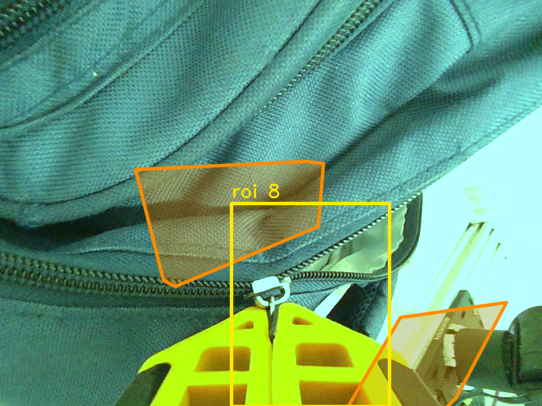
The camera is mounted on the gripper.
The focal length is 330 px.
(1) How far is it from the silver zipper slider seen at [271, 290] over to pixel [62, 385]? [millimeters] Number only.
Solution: 65
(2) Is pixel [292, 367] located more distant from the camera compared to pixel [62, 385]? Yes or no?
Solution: no
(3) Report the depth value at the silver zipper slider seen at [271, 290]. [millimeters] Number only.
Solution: 98
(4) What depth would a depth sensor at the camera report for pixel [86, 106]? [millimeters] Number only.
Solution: 78
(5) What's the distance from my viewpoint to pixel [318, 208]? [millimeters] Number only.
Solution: 97
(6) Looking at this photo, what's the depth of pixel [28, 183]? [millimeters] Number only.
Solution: 81
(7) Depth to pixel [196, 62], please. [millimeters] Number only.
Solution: 80
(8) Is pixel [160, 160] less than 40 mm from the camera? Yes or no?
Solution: no
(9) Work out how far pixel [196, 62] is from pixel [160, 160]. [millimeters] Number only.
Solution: 26
